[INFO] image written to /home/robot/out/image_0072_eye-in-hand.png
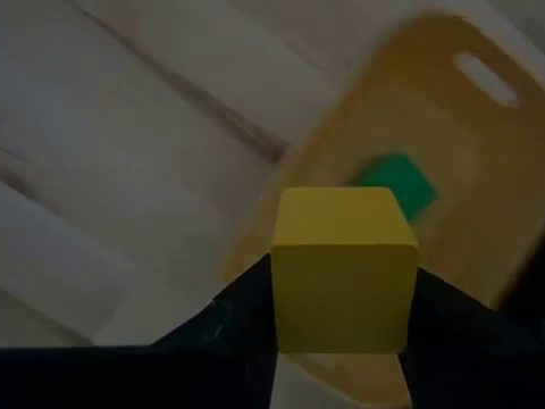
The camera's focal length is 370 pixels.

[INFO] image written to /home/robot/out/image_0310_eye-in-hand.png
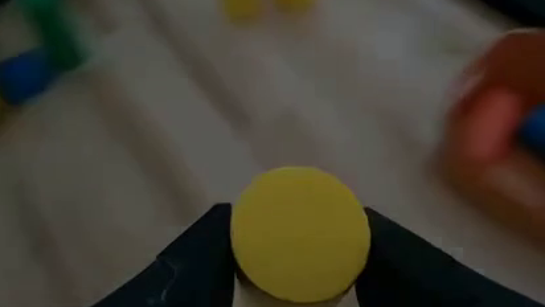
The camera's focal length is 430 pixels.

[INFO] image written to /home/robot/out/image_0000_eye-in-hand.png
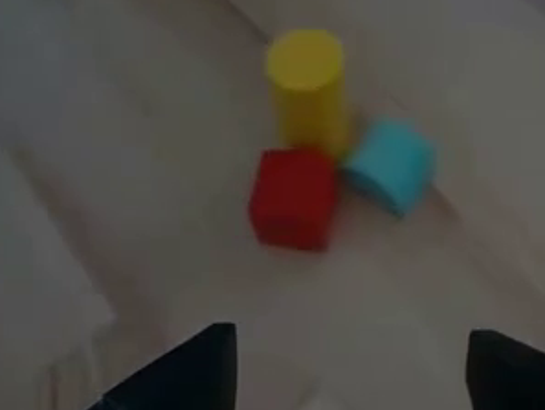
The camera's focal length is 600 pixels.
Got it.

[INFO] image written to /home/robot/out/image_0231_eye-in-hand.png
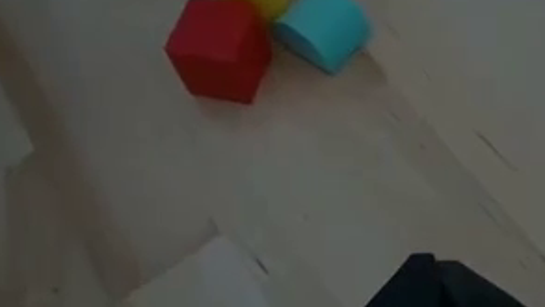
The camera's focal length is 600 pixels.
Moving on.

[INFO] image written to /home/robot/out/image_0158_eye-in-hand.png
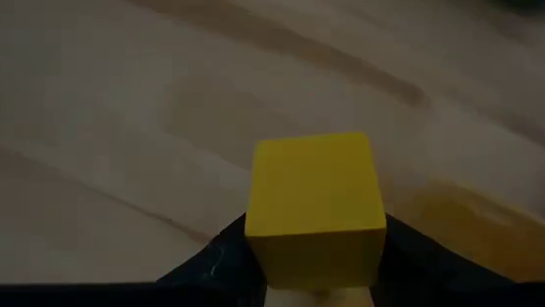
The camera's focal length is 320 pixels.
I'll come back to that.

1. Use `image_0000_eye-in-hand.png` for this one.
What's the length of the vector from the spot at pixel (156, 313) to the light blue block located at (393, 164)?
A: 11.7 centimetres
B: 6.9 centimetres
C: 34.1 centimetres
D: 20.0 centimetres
A
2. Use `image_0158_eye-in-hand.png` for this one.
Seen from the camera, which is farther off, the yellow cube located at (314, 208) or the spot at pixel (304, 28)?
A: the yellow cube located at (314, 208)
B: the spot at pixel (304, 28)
B
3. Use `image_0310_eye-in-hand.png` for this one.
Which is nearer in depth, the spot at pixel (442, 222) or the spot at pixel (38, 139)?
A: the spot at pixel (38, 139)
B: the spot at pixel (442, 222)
B
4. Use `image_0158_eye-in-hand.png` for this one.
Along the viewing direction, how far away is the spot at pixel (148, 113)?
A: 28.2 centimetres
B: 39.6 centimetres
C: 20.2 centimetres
C
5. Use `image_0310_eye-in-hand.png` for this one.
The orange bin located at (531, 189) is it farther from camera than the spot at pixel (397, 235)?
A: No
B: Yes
B
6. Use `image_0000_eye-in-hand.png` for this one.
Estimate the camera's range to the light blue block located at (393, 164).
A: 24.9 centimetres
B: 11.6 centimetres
A
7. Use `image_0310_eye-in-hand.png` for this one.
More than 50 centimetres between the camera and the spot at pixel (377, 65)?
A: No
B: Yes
A
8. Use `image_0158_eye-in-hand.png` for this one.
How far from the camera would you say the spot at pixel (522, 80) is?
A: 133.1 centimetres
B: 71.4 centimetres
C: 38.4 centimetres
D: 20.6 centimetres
D
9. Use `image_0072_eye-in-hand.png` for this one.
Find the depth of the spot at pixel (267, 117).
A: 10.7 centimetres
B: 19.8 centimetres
B
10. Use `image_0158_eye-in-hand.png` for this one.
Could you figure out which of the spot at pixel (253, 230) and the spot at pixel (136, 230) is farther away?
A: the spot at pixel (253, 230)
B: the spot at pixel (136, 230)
B
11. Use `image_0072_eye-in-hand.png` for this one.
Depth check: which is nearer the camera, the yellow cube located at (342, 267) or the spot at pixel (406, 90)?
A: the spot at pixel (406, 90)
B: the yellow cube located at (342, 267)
B
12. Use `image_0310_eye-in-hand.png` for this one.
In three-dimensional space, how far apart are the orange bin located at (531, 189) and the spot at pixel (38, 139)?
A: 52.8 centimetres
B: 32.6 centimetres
B
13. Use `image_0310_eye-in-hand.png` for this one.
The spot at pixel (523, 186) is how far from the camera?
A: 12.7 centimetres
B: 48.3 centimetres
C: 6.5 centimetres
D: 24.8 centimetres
D
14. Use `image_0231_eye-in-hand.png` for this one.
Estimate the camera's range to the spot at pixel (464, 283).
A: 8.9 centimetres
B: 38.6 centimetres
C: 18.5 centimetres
A
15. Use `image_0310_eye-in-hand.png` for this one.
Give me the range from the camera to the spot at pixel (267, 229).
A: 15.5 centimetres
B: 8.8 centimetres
B
